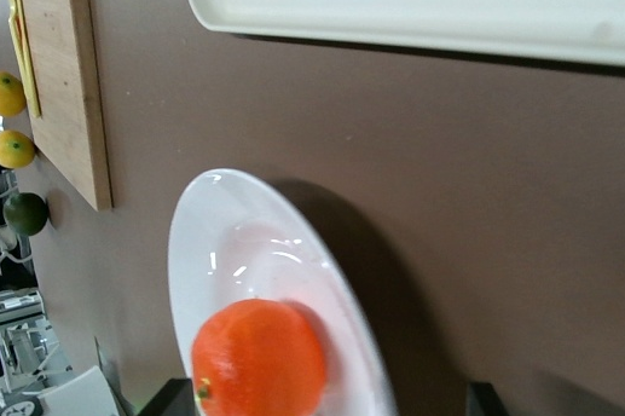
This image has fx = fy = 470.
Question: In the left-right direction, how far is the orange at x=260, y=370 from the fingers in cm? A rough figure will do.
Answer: 4 cm to the left.

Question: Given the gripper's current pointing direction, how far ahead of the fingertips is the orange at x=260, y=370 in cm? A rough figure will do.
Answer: 5 cm.

